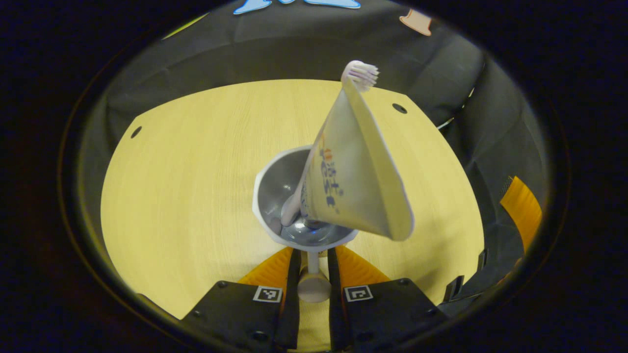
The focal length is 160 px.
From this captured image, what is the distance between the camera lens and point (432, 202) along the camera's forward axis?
0.30m

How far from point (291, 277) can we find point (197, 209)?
0.743 feet

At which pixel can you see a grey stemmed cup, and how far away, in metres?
(279, 191), 0.138 metres

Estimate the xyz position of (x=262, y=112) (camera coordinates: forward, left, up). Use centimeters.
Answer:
(33.4, 12.3, 18.6)

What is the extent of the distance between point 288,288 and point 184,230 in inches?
9.59

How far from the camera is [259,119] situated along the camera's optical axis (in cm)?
32.3

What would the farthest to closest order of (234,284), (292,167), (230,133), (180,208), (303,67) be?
1. (303,67)
2. (230,133)
3. (180,208)
4. (292,167)
5. (234,284)

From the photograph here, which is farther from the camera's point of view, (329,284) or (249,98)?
(249,98)

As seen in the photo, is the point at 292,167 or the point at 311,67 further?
the point at 311,67

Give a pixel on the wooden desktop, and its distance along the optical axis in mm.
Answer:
(186, 196), 221 mm

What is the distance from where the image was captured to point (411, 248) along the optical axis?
0.792 feet

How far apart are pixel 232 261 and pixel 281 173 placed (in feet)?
0.62

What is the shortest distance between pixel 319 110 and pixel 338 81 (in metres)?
0.24

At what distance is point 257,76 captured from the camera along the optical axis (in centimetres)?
41.8

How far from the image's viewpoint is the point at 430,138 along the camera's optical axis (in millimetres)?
411

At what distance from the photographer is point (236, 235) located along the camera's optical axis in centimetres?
21.0

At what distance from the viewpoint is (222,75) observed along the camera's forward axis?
0.38 m

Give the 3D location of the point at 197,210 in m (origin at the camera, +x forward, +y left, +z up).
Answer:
(0.214, 0.202, -0.060)

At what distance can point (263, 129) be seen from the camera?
310 mm

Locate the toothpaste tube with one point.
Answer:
(353, 181)
